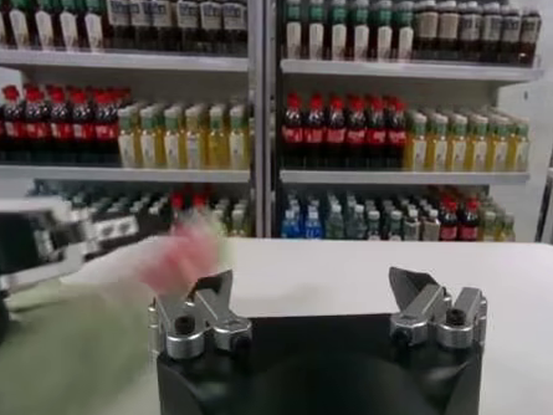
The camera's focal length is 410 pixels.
How far back from the lens is the spot at (334, 26) (feet)? Roughly is fine. Just the number.
4
I'd like to know the distance between the spot at (543, 31) and the spot at (129, 154). Answer in feet. Roughly is fine. Just the number.
5
Give me the depth of the spot at (543, 31). Answer in feet. Roughly is fine. Just the number.
4
From the viewpoint of this shot, is the spot at (195, 201) under 2.4 feet away? Yes or no?
no
From where this photo was taken, how far away is the spot at (526, 19) (feet)? Roughly is fine. Just the number.
4
